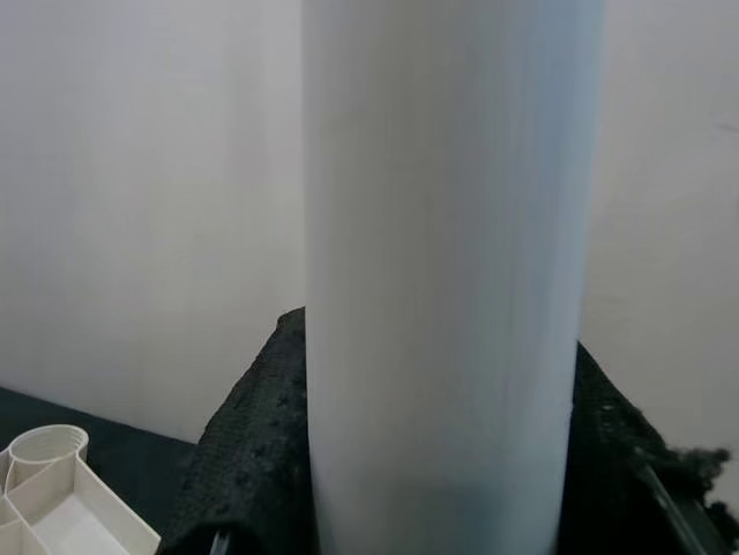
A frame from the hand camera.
<question>Need to know if the point at 71,485 is further from the camera than the point at 565,438.</question>
<answer>yes</answer>
<question>depth from camera for the point at 261,428</question>
<answer>Looks like 6.2 cm.</answer>
<question>Give me the direct distance from the point at 443,450 to the point at 475,53.</question>
<answer>It comes to 4.7 cm.</answer>
<question>Tell me the distance between the camera and the point at 397,204.</question>
<answer>Looks like 5.9 cm.</answer>
<question>Please estimate how far the point at 261,428 lies from the point at 71,485.</question>
<answer>The distance is about 46.8 cm.</answer>
<question>What's the depth to the point at 475,53?</question>
<answer>That's 5.6 cm.</answer>
<question>Please report the distance between the lens and the point at 443,450.</question>
<answer>About 5.7 cm from the camera.</answer>
